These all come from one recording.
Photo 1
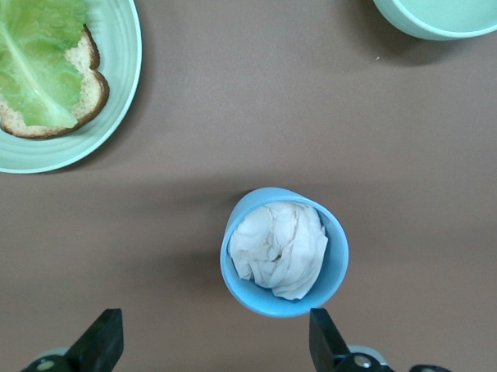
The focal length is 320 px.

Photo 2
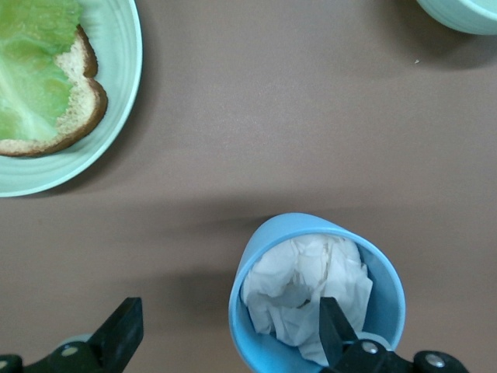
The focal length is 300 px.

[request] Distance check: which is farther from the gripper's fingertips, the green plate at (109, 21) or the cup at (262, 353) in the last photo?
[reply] The green plate
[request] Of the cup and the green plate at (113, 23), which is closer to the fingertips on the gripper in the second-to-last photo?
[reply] The cup
